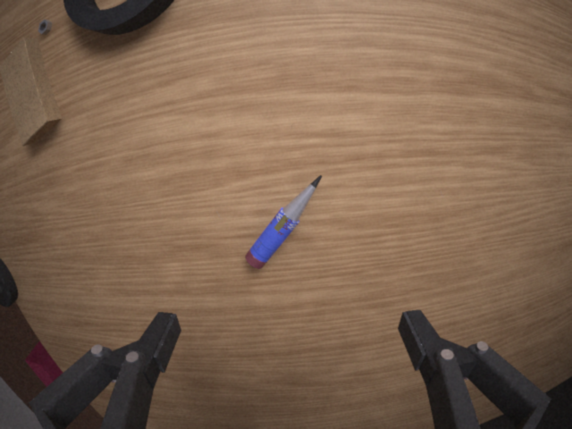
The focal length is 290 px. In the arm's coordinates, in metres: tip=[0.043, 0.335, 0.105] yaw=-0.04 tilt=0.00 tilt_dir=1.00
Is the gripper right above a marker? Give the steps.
Marker: pixel (280, 228)
Where the gripper would land: (288, 213)
Error right in the picture ≈ -0.007 m
Error up in the picture ≈ -0.011 m
Picture right, in the arm's axes = (cos(yaw), sin(yaw)) = (cos(-0.04), sin(-0.04)) = (0.999, -0.040)
Picture up, in the arm's axes = (-sin(yaw), cos(yaw)) = (0.040, 0.999)
Move = error right × picture right + error up × picture up = -0.007 × (0.999, -0.040) + (-0.011) × (0.040, 0.999) = (-0.007, -0.011) m
Target = tip + move = (0.043, 0.335) + (-0.007, -0.011) = (0.036, 0.324) m
Distance to move = √((-0.007)² + (-0.011)²) = 0.013 m
Lined up (within 0.02 m)? 0.013 < 0.02, so yes
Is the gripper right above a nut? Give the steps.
Nut: pixel (45, 24)
Where the gripper would land: (288, 213)
Error right in the picture ≈ -0.223 m
Error up in the picture ≈ 0.187 m
Picture right, in the arm's axes = (cos(yaw), sin(yaw)) = (cos(-0.04), sin(-0.04)) = (0.999, -0.040)
Picture up, in the arm's axes = (-sin(yaw), cos(yaw)) = (0.040, 0.999)
Move = error right × picture right + error up × picture up = -0.223 × (0.999, -0.040) + 0.187 × (0.040, 0.999) = (-0.215, 0.196) m
Target = tip + move = (0.043, 0.335) + (-0.215, 0.196) = (-0.172, 0.531) m
Distance to move = √((-0.215)² + 0.196²) = 0.291 m
Lined up (within 0.02 m)? 0.291 ≥ 0.02, so no
